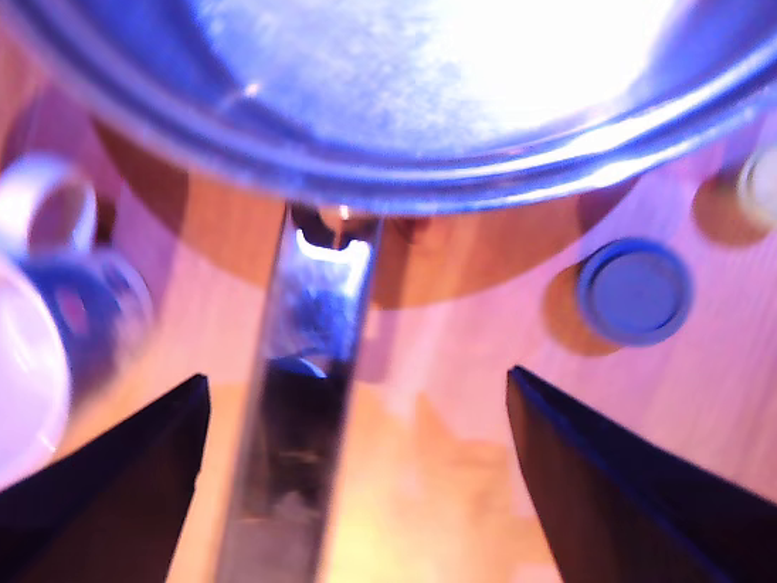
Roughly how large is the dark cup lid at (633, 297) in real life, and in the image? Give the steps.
True span ~ 3.8 cm
Edges: (633, 237), (633, 345)
Span in pixels = 345 - 237 = 108 px
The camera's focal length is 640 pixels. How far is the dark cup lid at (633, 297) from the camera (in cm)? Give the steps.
Depth = focal length * true span / span in pixels = 640 * 3.8 / 108 = 22.5 cm
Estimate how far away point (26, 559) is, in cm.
7.2
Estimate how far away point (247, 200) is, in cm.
26.6
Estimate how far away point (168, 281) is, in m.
0.275
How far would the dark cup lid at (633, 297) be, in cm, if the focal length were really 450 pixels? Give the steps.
Depth = focal length * true span / span in pixels = 450 * 3.8 / 108 = 15.8 cm
